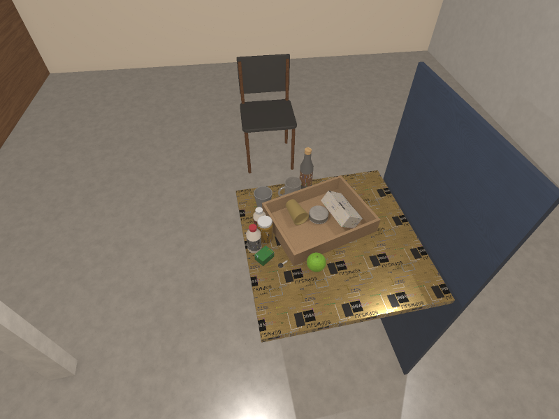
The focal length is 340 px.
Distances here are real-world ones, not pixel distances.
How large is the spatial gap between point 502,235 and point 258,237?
2.663ft

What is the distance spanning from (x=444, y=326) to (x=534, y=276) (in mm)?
1370

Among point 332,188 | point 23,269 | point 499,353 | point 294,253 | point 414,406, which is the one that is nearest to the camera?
point 294,253

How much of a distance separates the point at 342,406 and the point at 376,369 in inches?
11.19

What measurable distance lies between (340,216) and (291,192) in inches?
9.94

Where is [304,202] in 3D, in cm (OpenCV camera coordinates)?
(11.4, -3.4, 157.3)

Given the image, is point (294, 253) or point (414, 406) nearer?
point (294, 253)

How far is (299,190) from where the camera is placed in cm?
152.3

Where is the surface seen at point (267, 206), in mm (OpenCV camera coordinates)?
(-50, -14, 1486)

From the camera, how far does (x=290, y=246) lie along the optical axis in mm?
1317

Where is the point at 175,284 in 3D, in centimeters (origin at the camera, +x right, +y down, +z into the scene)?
(-69.4, 50.2, 229.4)

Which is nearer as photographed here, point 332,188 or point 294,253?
point 294,253

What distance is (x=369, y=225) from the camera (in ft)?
4.601

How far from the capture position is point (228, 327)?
209.5 centimetres

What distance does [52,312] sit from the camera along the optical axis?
2.163 metres

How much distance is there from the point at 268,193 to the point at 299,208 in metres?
0.166

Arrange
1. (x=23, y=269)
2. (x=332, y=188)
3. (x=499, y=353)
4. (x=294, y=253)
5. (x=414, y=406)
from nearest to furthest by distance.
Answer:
(x=294, y=253), (x=332, y=188), (x=414, y=406), (x=499, y=353), (x=23, y=269)

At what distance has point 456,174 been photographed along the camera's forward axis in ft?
3.990

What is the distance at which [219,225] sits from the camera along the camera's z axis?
2636 millimetres

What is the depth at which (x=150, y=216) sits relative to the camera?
269.4cm

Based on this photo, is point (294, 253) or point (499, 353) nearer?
point (294, 253)

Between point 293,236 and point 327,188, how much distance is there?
30.5 cm

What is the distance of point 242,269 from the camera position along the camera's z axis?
7.772 feet
